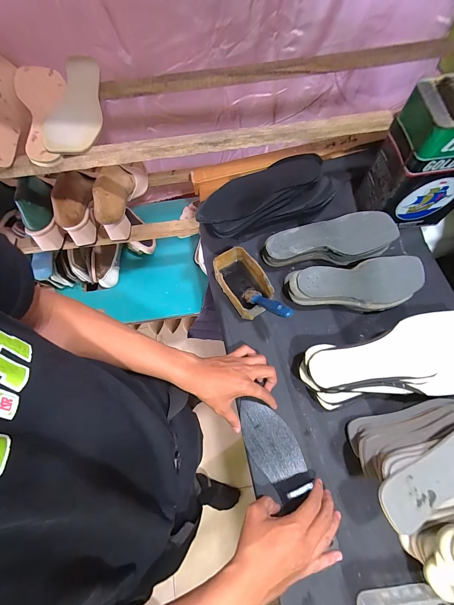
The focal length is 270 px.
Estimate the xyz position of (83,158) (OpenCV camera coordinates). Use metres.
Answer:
(-0.243, -0.244, 0.456)

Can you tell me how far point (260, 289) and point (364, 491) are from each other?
14.61 inches

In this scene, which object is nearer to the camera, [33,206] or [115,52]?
[33,206]

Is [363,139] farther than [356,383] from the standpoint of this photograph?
Yes

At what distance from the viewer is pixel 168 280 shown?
2.834 ft

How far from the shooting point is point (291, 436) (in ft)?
1.506

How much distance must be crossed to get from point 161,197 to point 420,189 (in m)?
0.890

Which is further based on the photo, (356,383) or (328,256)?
(328,256)

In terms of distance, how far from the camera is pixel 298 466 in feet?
1.438

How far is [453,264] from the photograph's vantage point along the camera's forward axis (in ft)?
2.355

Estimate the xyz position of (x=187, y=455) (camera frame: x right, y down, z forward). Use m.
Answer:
(-0.063, 0.241, 0.425)

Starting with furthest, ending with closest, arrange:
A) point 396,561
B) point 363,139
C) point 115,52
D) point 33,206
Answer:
point 115,52 → point 363,139 → point 33,206 → point 396,561

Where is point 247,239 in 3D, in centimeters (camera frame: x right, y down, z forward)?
(4.5, -13.8, 59.1)

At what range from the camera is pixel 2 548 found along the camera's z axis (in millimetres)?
164

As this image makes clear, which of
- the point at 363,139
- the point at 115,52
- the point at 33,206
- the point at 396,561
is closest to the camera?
the point at 396,561

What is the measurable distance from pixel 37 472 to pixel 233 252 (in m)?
0.427

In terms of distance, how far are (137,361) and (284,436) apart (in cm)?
27.8

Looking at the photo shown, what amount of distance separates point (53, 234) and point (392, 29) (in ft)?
3.184

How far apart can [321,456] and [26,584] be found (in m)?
0.409

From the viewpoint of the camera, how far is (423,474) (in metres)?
0.338

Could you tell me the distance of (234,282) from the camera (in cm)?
76.9

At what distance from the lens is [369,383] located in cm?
42.0

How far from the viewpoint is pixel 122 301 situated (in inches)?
33.09
